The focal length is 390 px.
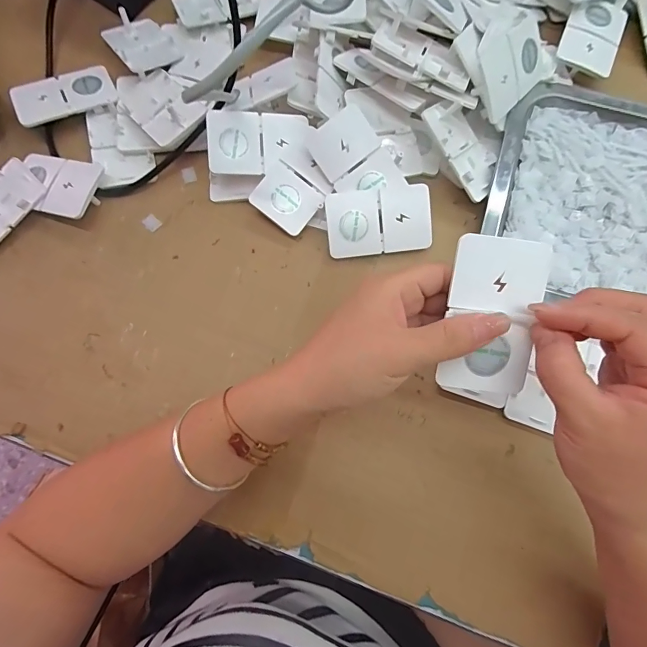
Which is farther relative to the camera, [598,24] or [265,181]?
[598,24]

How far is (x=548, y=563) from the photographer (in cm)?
27.7

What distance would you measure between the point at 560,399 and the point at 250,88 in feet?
1.131

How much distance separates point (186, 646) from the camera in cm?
20.4

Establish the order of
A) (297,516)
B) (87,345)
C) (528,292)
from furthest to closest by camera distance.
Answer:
1. (87,345)
2. (297,516)
3. (528,292)

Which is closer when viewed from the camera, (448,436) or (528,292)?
(528,292)

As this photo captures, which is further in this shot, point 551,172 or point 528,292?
point 551,172

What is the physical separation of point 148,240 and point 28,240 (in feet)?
0.343

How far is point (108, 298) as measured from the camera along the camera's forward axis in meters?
0.330

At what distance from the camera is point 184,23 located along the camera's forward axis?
384 millimetres

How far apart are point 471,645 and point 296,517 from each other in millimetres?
314

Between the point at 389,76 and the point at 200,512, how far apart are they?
0.371 meters

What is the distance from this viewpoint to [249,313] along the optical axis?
1.081 ft

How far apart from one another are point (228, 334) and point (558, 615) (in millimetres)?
312

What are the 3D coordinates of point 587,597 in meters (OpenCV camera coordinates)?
(0.181, 0.188, 0.269)

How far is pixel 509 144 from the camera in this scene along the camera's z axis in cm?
34.3

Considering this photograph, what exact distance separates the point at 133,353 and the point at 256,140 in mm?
206

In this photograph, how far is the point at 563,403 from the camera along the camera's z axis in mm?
197

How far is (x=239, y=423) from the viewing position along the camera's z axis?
22.2 centimetres

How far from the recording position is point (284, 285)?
1.094 feet

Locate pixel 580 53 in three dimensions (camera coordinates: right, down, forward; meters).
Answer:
(0.240, -0.253, 0.368)

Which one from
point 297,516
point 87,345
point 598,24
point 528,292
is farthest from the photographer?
point 598,24

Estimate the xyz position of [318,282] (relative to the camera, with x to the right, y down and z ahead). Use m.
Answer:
(-0.004, -0.035, 0.334)
